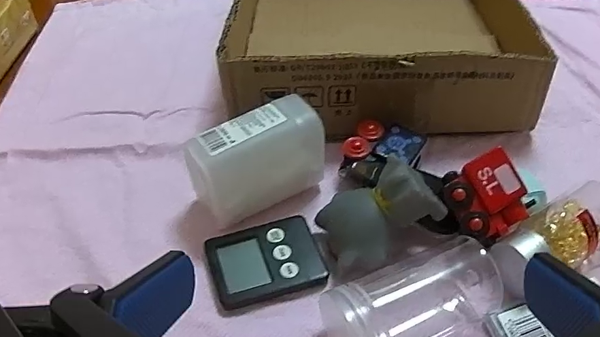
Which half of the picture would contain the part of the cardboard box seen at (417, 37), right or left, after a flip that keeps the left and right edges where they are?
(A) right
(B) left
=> A
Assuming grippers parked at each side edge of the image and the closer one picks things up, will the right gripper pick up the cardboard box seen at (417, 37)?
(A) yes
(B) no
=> A
